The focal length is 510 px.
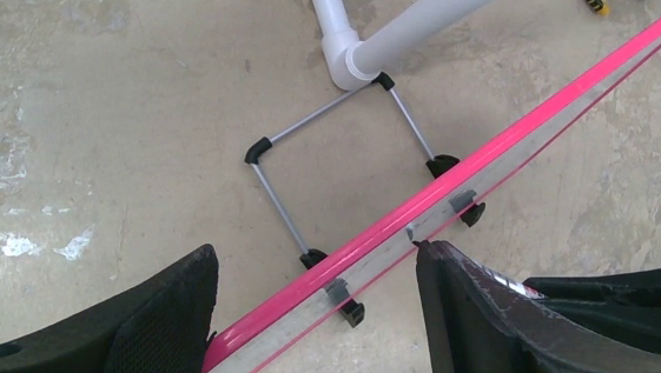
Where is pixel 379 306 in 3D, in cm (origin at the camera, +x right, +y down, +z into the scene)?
(4.5, 10.7, 45.4)

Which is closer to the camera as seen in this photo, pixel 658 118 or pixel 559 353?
pixel 559 353

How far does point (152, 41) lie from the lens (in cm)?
40.3

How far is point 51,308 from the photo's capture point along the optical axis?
0.368 m

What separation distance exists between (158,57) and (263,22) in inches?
3.66

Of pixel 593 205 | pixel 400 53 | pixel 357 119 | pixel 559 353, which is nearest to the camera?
pixel 559 353

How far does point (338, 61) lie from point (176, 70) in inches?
5.21

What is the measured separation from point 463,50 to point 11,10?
39.2cm

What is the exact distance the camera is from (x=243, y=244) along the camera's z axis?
41.7cm

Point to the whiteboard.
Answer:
(507,132)

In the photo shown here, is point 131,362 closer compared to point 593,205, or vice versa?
point 131,362

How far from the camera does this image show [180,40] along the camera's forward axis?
0.410 metres

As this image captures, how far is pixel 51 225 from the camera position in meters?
0.371

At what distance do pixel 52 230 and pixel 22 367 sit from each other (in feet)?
1.134

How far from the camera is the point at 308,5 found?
450 mm

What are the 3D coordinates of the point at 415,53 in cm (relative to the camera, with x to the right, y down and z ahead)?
(8.3, -13.0, 48.5)

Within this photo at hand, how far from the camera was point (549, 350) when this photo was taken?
74 mm

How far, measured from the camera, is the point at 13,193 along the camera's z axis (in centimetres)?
36.4
